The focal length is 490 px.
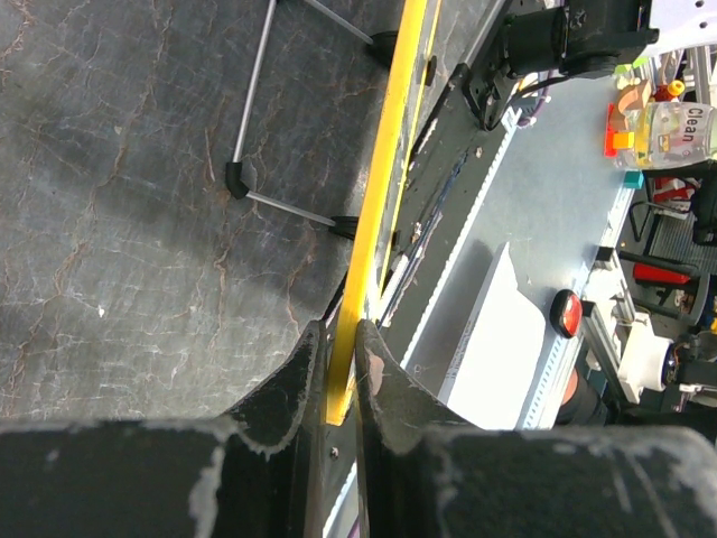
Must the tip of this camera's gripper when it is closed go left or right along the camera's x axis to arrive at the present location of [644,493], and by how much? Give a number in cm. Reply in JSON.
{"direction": "right", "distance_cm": 2.5}

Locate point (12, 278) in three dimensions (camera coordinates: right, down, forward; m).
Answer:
(-0.181, 0.005, 0.247)

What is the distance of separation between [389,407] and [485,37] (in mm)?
534

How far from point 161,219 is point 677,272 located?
13.790 ft

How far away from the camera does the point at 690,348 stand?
0.966 meters

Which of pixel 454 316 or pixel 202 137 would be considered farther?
pixel 454 316

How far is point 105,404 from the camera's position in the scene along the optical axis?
0.949 ft

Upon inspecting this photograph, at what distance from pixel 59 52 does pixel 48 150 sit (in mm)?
52

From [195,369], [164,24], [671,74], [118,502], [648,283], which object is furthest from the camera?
[648,283]

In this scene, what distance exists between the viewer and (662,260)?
3766 mm

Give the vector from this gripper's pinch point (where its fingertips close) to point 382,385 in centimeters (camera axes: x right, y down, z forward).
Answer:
(1.0, 0.4, -5.5)

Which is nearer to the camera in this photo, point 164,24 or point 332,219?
point 164,24

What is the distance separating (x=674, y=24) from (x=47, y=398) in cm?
56.5

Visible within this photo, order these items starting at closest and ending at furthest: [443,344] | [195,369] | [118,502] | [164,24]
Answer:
1. [118,502]
2. [164,24]
3. [195,369]
4. [443,344]

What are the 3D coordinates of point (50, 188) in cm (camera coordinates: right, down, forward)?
(-16.5, -4.3, 25.4)

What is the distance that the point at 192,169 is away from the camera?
0.309 metres

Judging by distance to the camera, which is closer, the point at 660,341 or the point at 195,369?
the point at 195,369

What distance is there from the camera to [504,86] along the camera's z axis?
54.8cm

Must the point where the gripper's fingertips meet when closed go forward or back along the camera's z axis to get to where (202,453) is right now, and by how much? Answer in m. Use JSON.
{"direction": "back", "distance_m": 0.116}

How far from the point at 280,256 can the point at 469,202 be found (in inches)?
10.44

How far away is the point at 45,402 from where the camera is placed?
265 mm

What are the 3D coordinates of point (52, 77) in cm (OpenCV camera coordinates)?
(-16.0, -10.0, 24.7)

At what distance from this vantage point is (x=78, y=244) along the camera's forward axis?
0.877 feet

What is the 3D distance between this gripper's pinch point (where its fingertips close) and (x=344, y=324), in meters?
0.014

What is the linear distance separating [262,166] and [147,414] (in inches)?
7.29

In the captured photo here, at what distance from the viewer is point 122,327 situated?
0.291 meters

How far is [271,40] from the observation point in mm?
338
